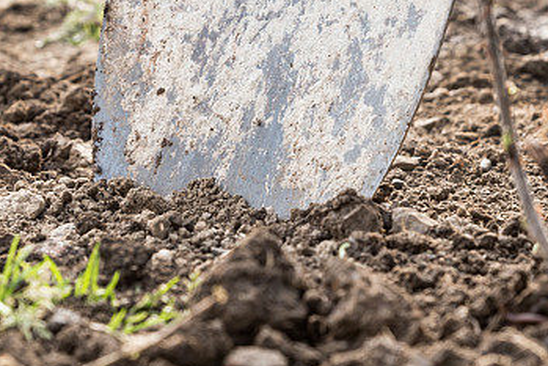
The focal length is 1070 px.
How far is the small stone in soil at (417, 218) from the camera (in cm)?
213.5
